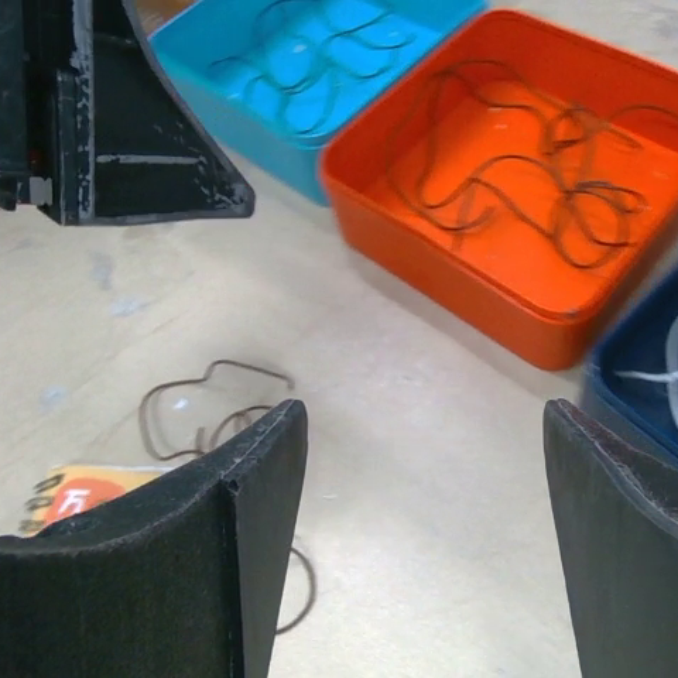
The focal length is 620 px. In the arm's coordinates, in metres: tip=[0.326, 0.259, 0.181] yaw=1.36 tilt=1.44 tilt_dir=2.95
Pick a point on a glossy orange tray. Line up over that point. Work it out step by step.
Glossy orange tray: at (421, 140)
Spot straight below the gripper: (469, 563)
Offset right in the picture ≈ -0.024 m
Offset up in the picture ≈ 0.283 m
Picture right, in the arm's axes = (cos(yaw), sin(yaw)) = (cos(1.36), sin(1.36)) = (0.209, 0.978)
Picture up, in the arm's axes = (-sin(yaw), cos(yaw)) = (-0.978, 0.209)
Move = offset right * picture right + offset up * picture up = -0.024 * (0.209, 0.978) + 0.283 * (-0.978, 0.209) = (-0.282, 0.036) m
New position = tip + move = (0.326, 0.259) + (-0.282, 0.036) = (0.044, 0.295) m
Distance to move = sqrt((-0.282)^2 + 0.036^2) = 0.284 m
Lined up before the move (within 0.02 m)? 0.284 >= 0.02, so no
